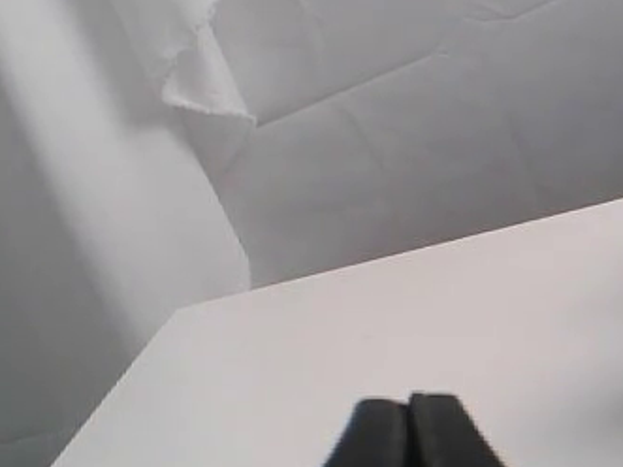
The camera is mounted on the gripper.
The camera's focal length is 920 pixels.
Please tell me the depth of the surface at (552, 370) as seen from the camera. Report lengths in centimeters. Seen from the camera, the surface at (552, 370) lies at a depth of 49.4 cm.
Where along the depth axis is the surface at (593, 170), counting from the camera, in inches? The surface at (593, 170) lies at roughly 31.3 in from the camera.
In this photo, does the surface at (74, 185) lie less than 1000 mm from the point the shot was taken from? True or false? true
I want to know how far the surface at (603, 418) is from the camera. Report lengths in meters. Relative to the camera, the surface at (603, 418) sits at a depth of 0.441 m.
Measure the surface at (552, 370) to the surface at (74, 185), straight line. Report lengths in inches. From the surface at (552, 370) to the surface at (74, 185) it is 18.1 in.
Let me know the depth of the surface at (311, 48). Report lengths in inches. Looking through the camera, the surface at (311, 48) is about 30.9 in away.
